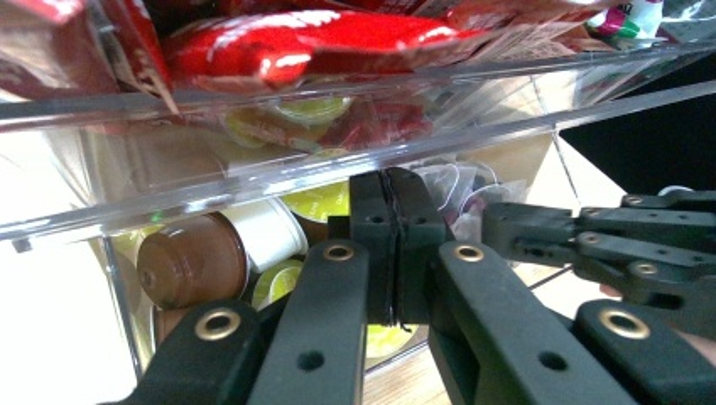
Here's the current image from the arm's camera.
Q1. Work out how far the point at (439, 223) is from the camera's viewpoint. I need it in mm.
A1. 85 mm.

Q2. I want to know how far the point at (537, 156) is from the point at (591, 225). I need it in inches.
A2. 3.8 in.

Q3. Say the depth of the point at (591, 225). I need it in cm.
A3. 17.5 cm.

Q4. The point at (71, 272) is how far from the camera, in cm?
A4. 23.5 cm.

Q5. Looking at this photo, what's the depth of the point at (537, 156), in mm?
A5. 259 mm.

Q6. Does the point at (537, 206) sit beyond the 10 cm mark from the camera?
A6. Yes.

